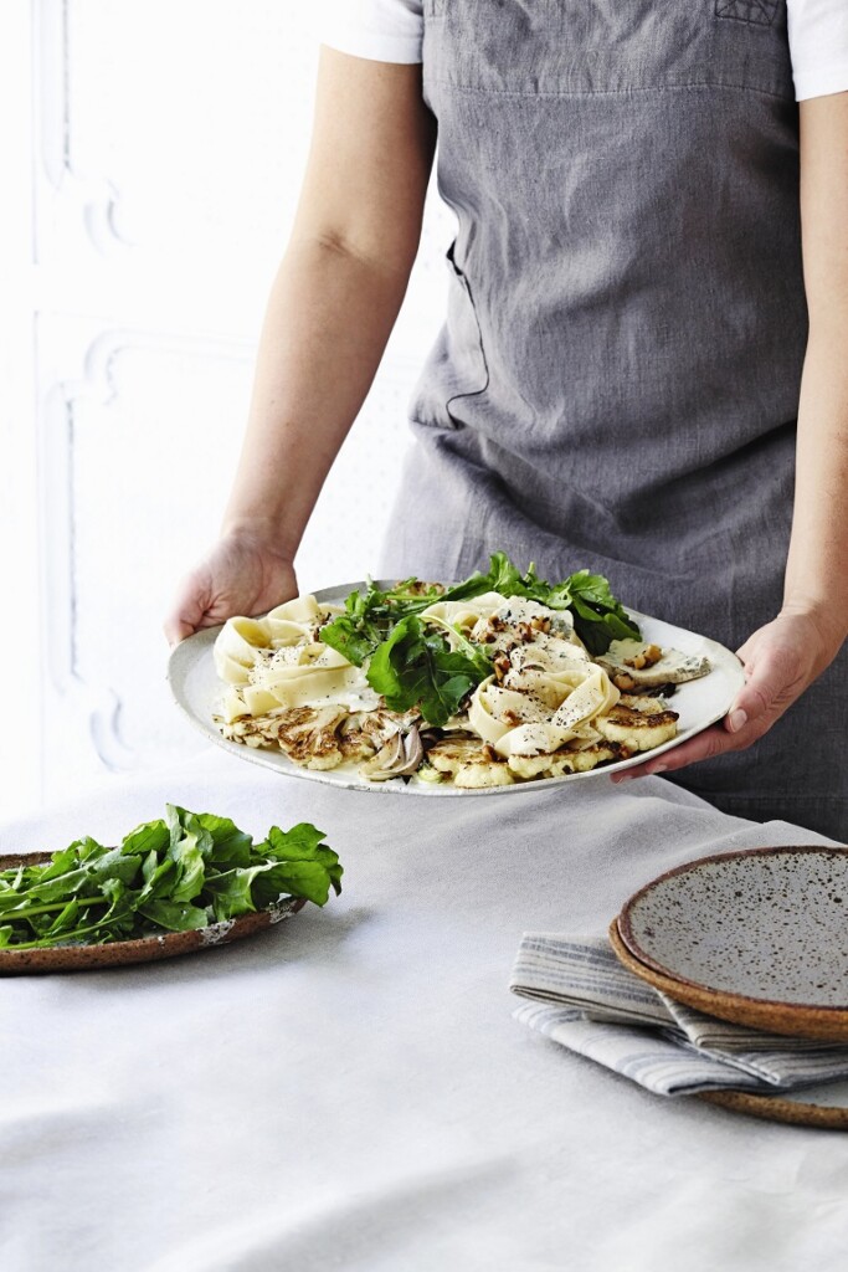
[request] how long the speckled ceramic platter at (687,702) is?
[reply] ~37 cm.
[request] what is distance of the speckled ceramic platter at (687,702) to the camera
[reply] ~155 cm.
